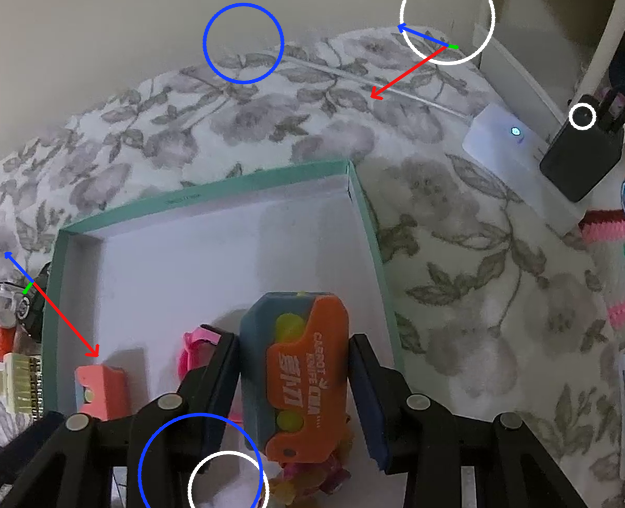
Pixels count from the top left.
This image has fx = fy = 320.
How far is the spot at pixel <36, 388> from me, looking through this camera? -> It's about 16.3 cm away.
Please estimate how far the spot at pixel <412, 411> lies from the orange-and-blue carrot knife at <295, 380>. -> I'd say 4.5 cm.
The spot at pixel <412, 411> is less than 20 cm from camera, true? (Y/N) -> Y
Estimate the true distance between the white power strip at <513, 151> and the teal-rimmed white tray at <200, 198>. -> About 23.3 cm apart.
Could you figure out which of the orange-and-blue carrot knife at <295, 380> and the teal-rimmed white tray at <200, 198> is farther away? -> Farther: the teal-rimmed white tray
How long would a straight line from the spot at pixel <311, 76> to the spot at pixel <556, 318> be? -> Straight line: 29.7 cm.
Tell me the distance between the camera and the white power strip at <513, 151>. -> Approximately 19.9 cm.
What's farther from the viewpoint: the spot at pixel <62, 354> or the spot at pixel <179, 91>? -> The spot at pixel <179, 91> is farther.
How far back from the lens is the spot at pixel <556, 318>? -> Estimated at 17.5 cm.
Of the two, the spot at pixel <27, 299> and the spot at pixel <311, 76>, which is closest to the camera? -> The spot at pixel <27, 299> is closer to the camera.
